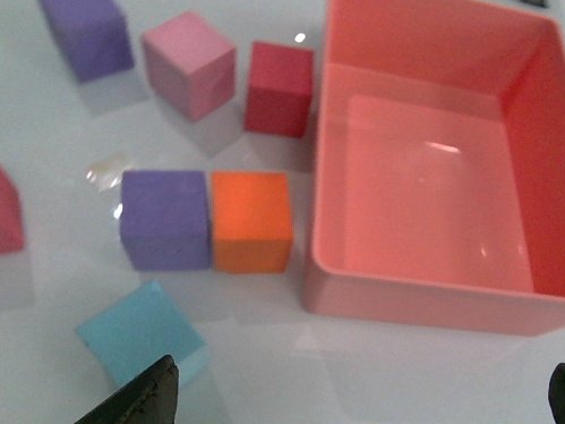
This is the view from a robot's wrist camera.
Prompt: From the camera's viewpoint, on which side of the purple cube seen at x=165, y=219 is the orange cube seen at x=253, y=220 not located: right or left?
Response: left

Prompt: In a frame centered on the purple cube seen at x=165, y=219 with image x pointing right, is the x coordinate of the orange cube seen at x=253, y=220 negative or positive?
Response: positive

Prompt: If sunlight bounced off a mirror at the pink cube seen at x=188, y=65 and landed on the dark red cube seen at x=279, y=90, which way in the frame would the reflected light travel, left or right?
Response: right

Prompt: For an observer opposite the camera and looking at it, does the dark red cube seen at x=279, y=90 appear to the left of the pink cube seen at x=188, y=65?
Response: yes

